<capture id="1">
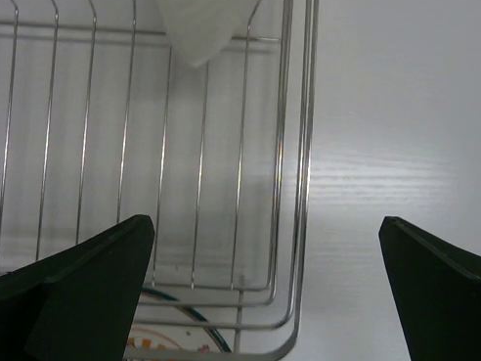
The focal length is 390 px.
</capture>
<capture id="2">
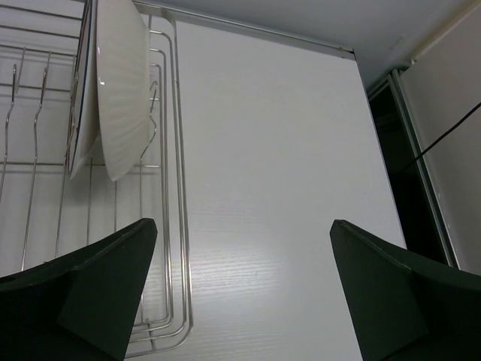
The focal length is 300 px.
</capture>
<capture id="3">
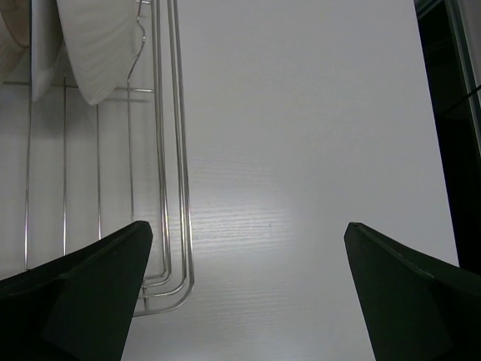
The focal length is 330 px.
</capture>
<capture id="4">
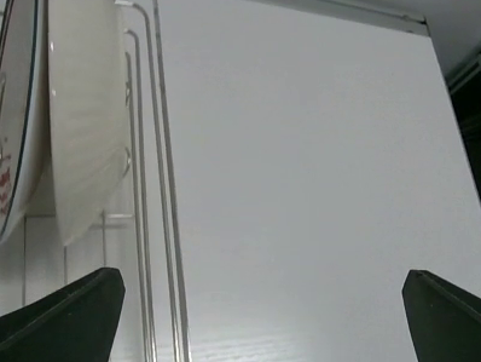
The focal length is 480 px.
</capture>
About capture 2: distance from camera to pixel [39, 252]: 34 cm
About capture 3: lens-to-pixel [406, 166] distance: 47 cm
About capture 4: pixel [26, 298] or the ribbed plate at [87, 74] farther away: pixel [26, 298]
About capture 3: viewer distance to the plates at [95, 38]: 22 cm
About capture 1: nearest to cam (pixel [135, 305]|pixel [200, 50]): pixel [135, 305]
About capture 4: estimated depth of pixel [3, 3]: 49 cm
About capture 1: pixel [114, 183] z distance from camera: 32 cm
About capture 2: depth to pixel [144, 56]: 27 cm
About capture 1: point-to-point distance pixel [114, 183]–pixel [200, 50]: 15 cm
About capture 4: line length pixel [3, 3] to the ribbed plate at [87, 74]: 29 cm
